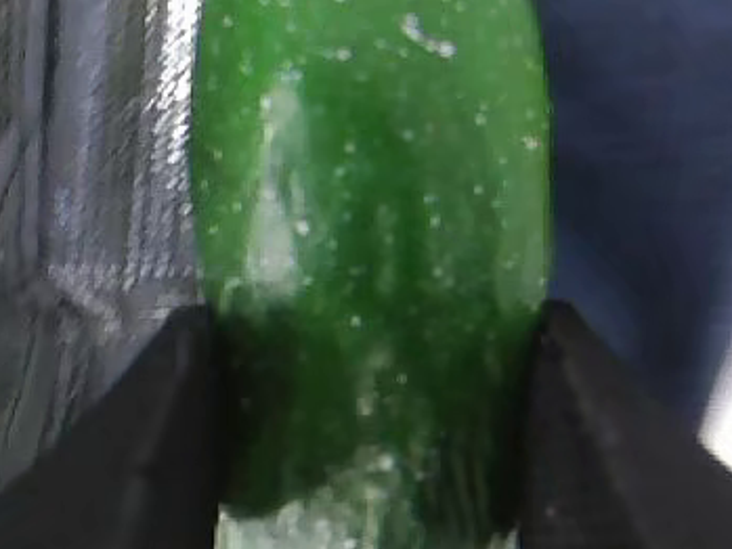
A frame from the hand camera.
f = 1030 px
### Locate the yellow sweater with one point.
not in frame

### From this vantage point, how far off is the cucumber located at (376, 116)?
99 millimetres

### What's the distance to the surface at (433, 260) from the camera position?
103 millimetres

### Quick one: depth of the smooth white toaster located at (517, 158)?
not in the image

